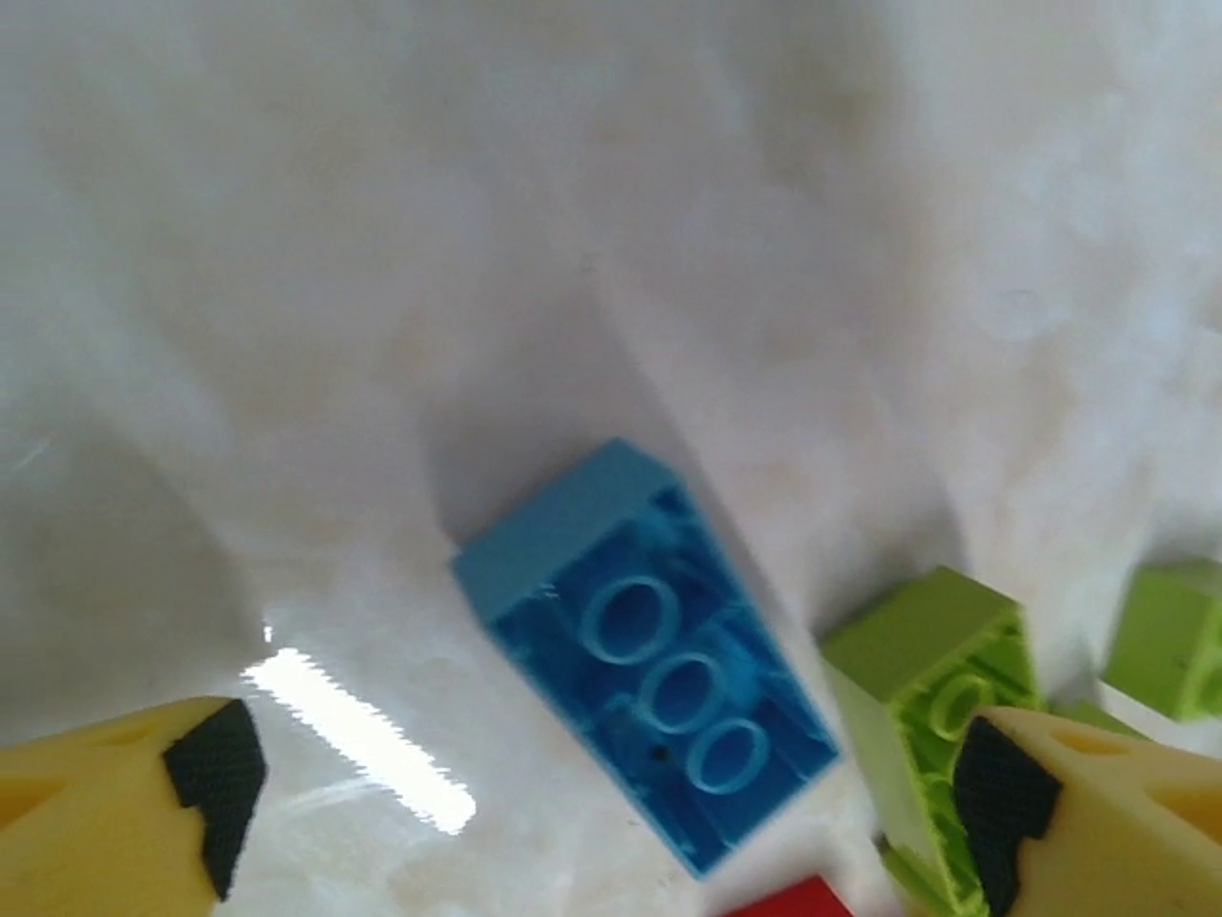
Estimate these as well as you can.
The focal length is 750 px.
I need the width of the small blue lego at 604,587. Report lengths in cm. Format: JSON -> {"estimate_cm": 3.1}
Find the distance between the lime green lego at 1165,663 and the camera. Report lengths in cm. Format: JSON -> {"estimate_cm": 17.5}
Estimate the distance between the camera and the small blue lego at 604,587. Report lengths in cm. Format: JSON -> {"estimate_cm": 10.3}
